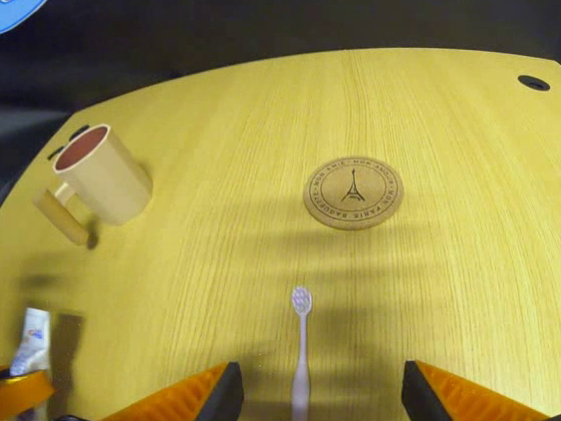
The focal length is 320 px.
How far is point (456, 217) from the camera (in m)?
0.25
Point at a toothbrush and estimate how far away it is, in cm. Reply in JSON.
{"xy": [303, 301], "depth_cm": 23.1}
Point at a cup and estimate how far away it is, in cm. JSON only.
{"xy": [100, 172], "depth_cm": 25.9}
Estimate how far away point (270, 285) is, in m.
0.24
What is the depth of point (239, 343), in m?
0.22
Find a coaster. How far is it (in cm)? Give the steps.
Position in the image: (352, 194)
Edges: (304, 193), (403, 193)
Size in the image = 403 − 304 = 99 px
Real size ≈ 9.2 cm
Distance from the camera = focal length × real size ÷ size in the image = 320 × 9.2 ÷ 99 = 29.7 cm
